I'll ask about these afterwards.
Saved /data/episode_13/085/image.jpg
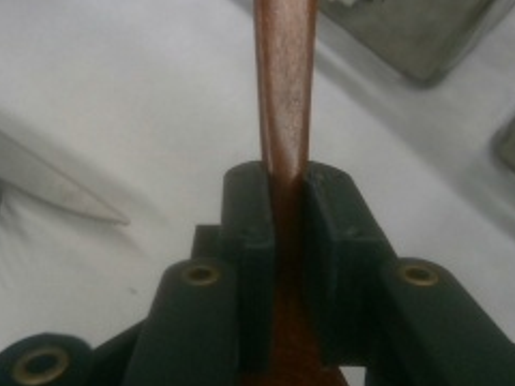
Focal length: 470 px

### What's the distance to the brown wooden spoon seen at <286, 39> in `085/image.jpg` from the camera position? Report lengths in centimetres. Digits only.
8.2

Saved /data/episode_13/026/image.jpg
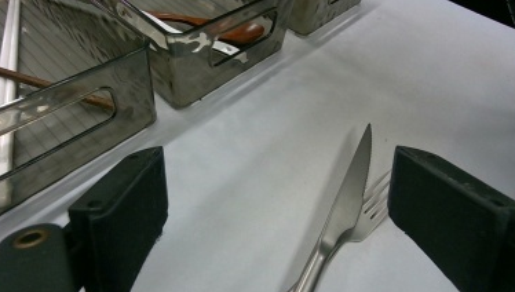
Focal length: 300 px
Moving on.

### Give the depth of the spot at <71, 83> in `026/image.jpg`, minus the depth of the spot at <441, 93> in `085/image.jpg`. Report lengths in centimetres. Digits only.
-4.1

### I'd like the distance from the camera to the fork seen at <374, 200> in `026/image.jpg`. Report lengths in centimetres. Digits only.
23.9

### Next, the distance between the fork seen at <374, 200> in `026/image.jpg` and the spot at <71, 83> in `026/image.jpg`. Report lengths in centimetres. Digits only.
22.4

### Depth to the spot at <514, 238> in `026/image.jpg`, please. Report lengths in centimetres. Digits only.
6.4

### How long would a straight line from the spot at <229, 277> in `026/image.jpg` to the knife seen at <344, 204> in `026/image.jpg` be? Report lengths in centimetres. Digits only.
9.5

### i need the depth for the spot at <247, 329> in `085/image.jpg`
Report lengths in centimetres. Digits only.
7.3

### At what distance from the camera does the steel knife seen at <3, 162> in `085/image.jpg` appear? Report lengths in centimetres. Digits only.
19.3

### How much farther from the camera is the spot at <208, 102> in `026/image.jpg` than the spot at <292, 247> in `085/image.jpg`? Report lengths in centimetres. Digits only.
18.1

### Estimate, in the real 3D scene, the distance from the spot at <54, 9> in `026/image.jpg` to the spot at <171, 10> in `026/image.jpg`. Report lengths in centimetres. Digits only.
11.8

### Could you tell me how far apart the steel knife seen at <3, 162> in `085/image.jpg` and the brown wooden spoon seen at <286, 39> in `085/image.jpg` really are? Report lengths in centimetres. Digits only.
15.9

